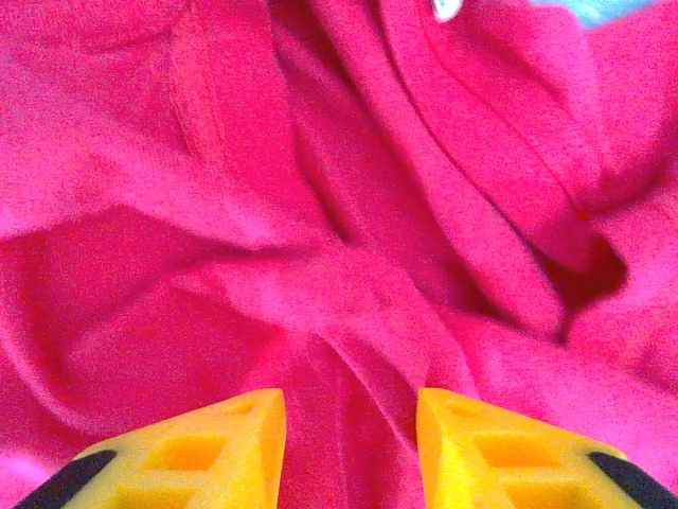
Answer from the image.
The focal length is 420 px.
depth reading for the point at 138,448 (millimeters): 65
camera-to-point at 570,179 distance (millimeters): 125
measured depth of the point at 302,35 (millimeters): 115
the point at 183,353 depth value (millimeters): 118
the point at 127,245 depth estimate (millimeters): 114
depth of the point at 392,59 (millimeters): 122
